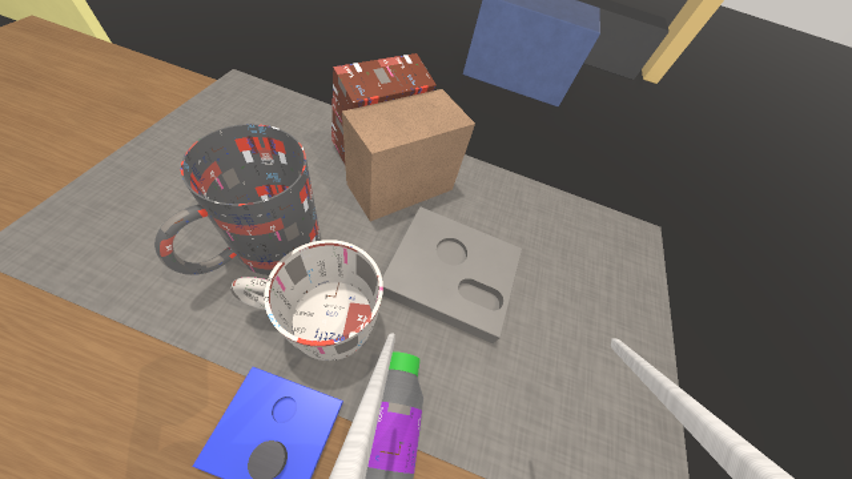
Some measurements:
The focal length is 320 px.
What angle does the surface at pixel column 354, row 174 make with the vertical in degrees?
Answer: 0
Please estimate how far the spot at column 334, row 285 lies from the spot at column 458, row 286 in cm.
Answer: 11.9
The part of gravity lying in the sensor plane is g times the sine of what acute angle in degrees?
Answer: 34
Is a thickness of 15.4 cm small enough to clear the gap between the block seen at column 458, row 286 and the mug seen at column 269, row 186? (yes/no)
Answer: no
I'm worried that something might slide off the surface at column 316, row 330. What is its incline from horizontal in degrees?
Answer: 0
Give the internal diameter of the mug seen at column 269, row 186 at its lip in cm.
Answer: 8.0
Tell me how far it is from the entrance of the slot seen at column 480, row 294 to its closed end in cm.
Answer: 1.1
